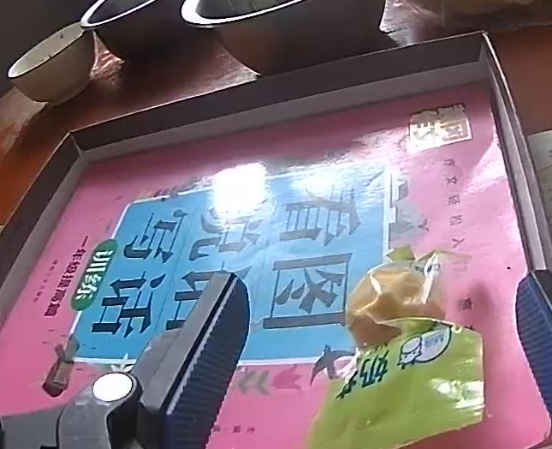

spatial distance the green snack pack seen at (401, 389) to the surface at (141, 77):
451 mm
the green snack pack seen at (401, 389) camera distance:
139 mm
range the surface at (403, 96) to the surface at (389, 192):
76 mm
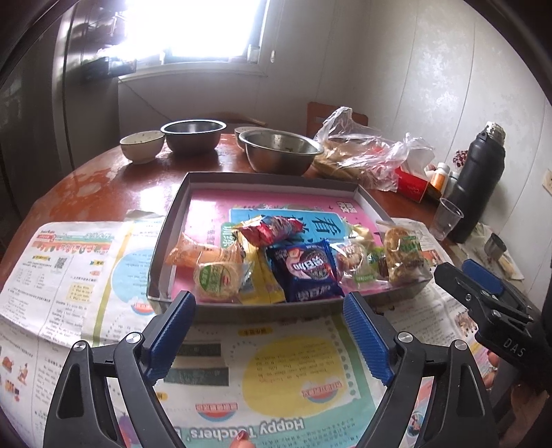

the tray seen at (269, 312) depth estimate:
160 mm
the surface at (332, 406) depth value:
126 mm
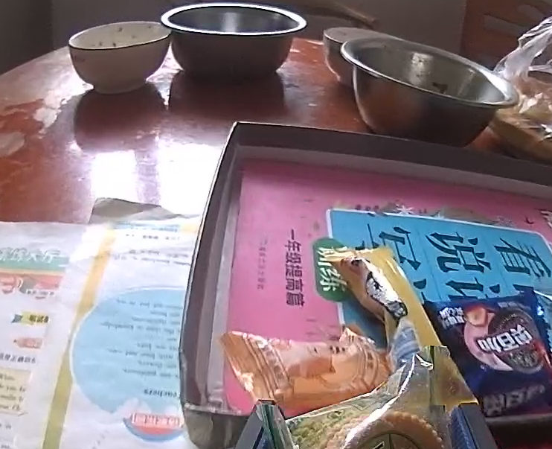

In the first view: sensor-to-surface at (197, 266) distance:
261 mm
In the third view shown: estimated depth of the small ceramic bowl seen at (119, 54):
411 mm
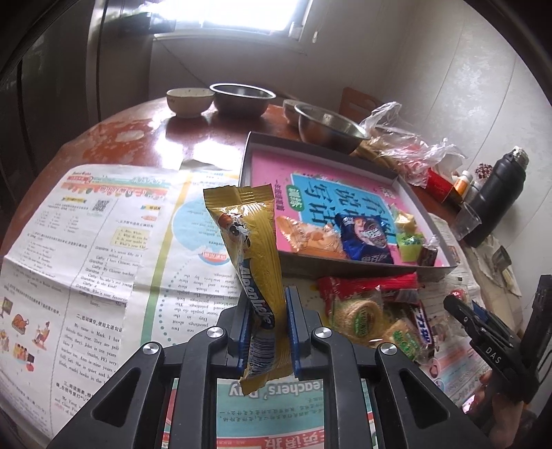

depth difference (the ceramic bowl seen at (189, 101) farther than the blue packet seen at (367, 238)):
145 mm
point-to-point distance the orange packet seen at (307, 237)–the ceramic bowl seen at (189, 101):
382 mm
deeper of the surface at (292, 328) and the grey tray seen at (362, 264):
The grey tray seen at (362, 264)
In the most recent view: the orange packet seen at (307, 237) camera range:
170 mm
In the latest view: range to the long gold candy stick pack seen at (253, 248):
100 mm
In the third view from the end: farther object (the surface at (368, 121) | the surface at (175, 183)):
The surface at (368, 121)
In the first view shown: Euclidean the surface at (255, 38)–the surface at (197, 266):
165 mm
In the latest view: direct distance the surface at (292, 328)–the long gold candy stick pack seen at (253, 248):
40 mm
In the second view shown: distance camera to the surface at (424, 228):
357 mm
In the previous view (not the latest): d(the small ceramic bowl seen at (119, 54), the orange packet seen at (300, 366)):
372 mm
